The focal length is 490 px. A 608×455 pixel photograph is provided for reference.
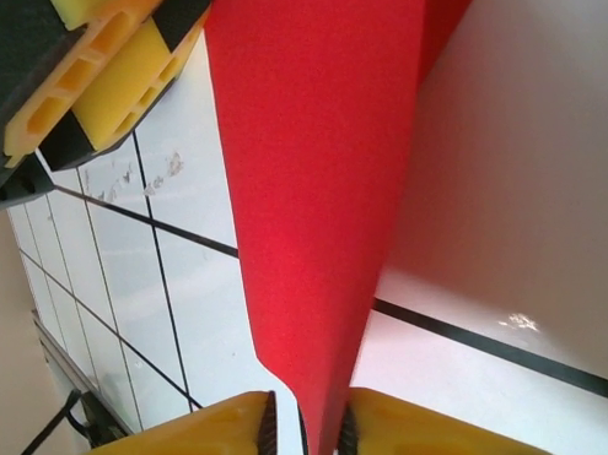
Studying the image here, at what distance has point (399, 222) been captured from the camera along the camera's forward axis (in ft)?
0.38

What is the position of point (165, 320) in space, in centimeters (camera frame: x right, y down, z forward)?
(-7.3, 4.9, 25.4)

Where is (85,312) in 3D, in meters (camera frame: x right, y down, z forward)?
(-0.179, 0.069, 0.391)

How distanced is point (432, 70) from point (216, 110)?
80 millimetres

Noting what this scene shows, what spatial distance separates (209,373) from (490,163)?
6.99 inches

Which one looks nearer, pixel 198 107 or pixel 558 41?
pixel 558 41

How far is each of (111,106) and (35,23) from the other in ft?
0.21

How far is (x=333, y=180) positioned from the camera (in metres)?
0.12

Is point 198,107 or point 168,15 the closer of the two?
point 168,15

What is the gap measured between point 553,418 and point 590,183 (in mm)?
50

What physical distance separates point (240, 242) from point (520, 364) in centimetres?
9.8

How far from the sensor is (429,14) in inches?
3.68

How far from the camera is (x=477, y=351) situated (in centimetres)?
10.9

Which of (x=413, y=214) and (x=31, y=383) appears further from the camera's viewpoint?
(x=31, y=383)

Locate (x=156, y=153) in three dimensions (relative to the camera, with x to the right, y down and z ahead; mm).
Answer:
(-63, -31, 205)

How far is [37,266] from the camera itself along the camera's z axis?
1.652ft

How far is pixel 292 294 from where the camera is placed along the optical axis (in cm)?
15.1

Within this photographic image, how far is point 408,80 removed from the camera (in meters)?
0.10

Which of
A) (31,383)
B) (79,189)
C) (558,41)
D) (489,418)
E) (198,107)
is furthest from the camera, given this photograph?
(31,383)

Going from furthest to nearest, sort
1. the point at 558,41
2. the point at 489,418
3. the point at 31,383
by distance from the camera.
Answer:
1. the point at 31,383
2. the point at 489,418
3. the point at 558,41

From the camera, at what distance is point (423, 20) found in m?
0.09

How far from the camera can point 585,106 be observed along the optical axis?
79 mm
